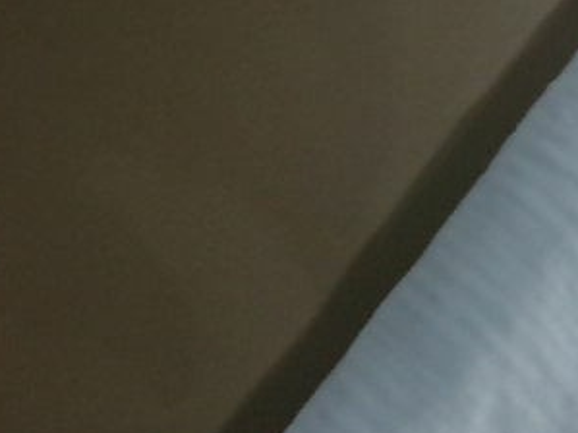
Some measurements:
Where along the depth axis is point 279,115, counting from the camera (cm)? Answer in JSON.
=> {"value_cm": 19.2}
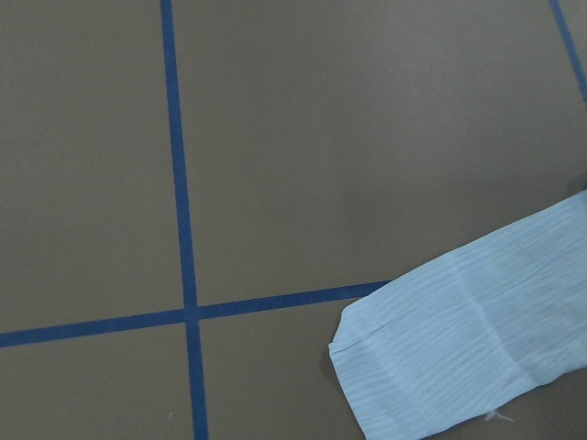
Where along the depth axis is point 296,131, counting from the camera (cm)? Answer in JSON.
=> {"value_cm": 37.3}
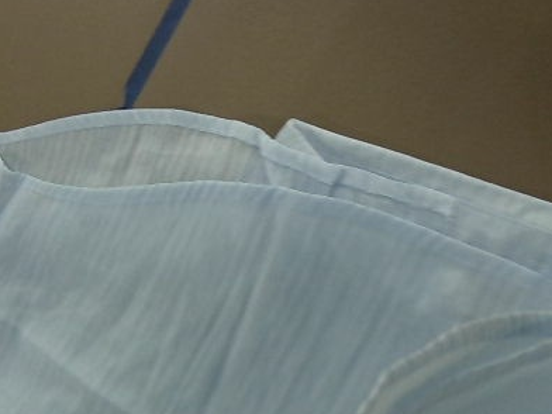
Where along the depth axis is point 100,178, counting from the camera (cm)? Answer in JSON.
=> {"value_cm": 34.1}
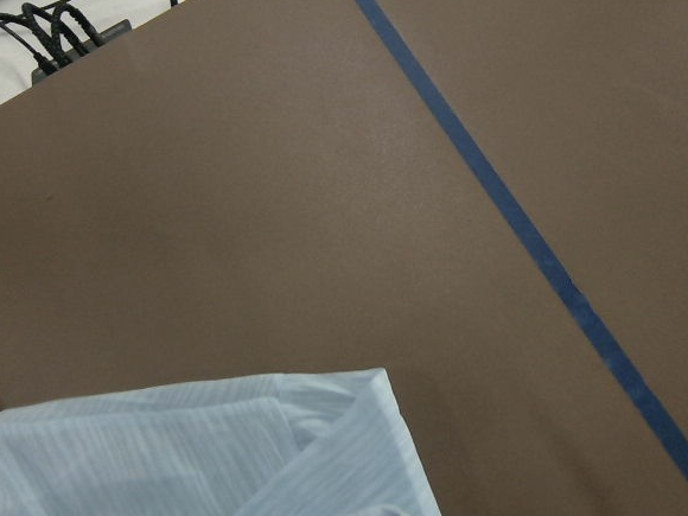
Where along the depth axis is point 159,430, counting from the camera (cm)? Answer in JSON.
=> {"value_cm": 26.7}
